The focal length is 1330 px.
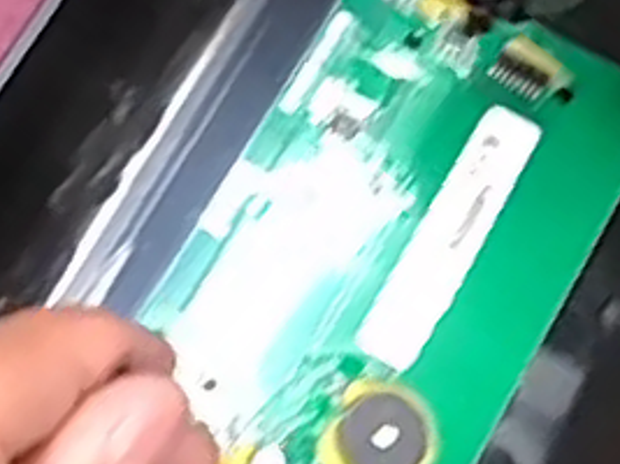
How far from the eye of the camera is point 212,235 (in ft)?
0.763

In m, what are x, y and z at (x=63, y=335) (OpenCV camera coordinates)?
(-0.031, 0.013, 0.167)

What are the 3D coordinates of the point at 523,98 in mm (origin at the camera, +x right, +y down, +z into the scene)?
(38, -24, 241)

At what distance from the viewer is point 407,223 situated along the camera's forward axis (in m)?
0.235

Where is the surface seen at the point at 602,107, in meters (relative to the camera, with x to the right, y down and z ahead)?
(0.052, -0.022, 0.242)

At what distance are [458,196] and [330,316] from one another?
31mm

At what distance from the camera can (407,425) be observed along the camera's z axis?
22.1cm

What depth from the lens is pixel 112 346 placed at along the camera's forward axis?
171mm

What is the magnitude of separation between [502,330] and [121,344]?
3.26 inches

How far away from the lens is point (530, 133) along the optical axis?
23.9 cm

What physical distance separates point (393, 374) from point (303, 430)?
0.058 feet

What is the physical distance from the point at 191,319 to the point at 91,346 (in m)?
0.058

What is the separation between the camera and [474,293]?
0.765ft

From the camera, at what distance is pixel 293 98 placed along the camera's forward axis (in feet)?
0.789

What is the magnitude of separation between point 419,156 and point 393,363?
3.7 cm

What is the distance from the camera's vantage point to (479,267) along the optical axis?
0.234 meters

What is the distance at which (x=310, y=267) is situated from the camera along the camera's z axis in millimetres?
232
